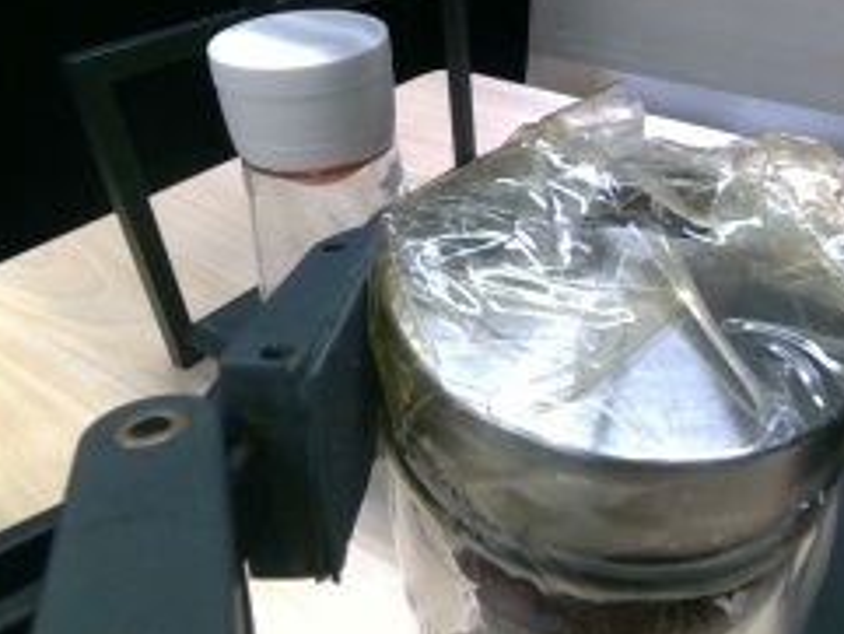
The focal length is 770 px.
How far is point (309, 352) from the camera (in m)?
0.07
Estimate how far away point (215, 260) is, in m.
0.39
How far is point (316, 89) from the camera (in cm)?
20.6
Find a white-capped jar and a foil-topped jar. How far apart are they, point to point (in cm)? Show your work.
White-capped jar: pixel (299, 64), depth ≈ 20.3 cm
Foil-topped jar: pixel (632, 334), depth ≈ 7.5 cm
Gap in the image plane ≈ 9.1 cm
Depth gap = 20.3 - 7.5 = 12.8 cm
Distance = sqrt(gap in the image plane^2 + depth gap^2) = sqrt(9.1^2 + 12.8^2) = 15.7 cm
